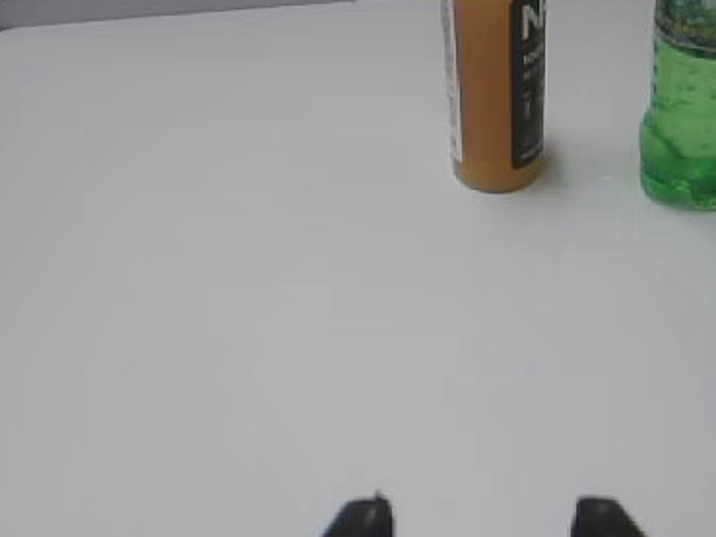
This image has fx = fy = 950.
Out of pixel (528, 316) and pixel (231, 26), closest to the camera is pixel (528, 316).
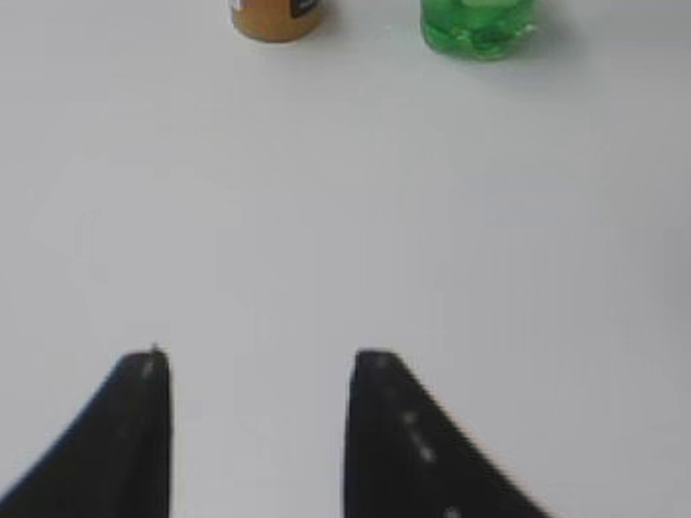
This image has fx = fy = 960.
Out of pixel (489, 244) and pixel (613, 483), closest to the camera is pixel (613, 483).
